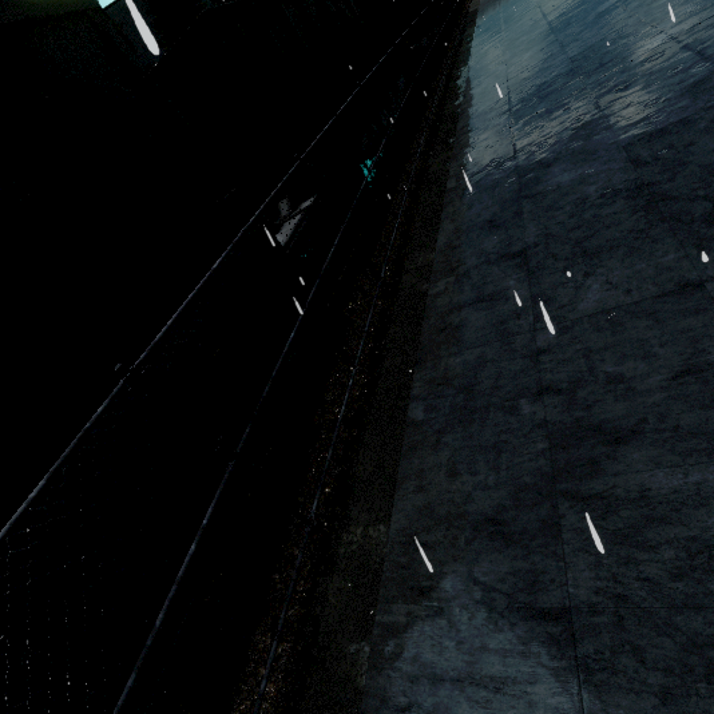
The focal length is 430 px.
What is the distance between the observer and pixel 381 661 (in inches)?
109

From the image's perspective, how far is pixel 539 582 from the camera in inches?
103

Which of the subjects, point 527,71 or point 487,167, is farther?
point 527,71

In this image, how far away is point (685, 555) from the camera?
7.66 ft

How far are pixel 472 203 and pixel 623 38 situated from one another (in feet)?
16.3

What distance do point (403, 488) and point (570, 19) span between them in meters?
13.7

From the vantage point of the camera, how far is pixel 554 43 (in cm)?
1064

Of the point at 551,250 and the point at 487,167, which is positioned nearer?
the point at 551,250

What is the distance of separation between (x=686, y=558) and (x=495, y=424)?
1.46m

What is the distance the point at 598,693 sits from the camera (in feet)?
7.05

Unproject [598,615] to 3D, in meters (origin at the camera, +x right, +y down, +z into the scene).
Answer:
(1.27, 1.36, 2.35)

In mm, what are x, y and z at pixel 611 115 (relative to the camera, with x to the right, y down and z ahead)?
(3643, -3462, 6248)

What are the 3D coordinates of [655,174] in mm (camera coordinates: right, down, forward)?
(3208, -1967, 4726)

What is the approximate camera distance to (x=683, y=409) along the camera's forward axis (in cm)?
285

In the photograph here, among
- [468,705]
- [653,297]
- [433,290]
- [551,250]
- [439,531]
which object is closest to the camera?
[468,705]

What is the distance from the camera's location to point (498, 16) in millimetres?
18808

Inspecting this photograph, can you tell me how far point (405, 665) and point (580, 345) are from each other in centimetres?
272

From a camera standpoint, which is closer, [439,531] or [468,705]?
[468,705]

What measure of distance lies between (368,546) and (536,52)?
1261 cm

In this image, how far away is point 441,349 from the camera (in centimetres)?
466

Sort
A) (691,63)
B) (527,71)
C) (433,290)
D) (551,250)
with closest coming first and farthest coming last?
(551,250)
(433,290)
(691,63)
(527,71)

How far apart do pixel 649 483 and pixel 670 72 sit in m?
6.47

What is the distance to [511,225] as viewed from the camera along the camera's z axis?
223 inches
